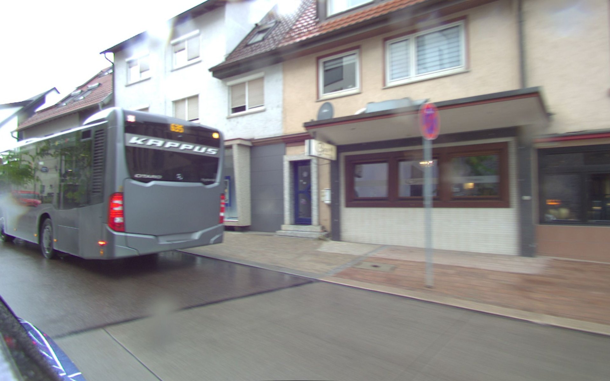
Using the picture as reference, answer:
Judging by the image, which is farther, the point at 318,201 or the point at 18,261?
the point at 318,201

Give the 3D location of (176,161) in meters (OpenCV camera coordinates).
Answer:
(-2.48, -0.54, 6.32)

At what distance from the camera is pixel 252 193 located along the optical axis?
11529 mm

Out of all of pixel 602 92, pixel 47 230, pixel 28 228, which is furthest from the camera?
pixel 28 228

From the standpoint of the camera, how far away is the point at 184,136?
6442 mm

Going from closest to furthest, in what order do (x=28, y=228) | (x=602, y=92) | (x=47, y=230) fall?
1. (x=602, y=92)
2. (x=47, y=230)
3. (x=28, y=228)

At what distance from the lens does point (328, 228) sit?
392 inches

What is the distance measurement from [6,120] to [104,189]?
3326 cm

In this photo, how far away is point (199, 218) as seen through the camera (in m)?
6.72

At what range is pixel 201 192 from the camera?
6.81 m

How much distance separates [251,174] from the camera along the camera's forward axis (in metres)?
11.6

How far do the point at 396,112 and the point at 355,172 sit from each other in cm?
242

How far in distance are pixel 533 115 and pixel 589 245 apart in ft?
9.22

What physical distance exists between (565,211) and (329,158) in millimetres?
5899

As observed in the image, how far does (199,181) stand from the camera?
6796mm

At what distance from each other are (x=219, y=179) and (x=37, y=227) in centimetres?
466

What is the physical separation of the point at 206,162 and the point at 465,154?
607 centimetres

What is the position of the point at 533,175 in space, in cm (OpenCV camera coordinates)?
(495, -29, 671)

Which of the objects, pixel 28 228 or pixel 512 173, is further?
pixel 28 228

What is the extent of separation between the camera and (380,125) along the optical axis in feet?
24.9

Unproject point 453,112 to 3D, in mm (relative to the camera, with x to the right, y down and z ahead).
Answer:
(3230, -1573, 6687)

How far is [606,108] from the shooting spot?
648cm

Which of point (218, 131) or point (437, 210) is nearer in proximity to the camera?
point (218, 131)
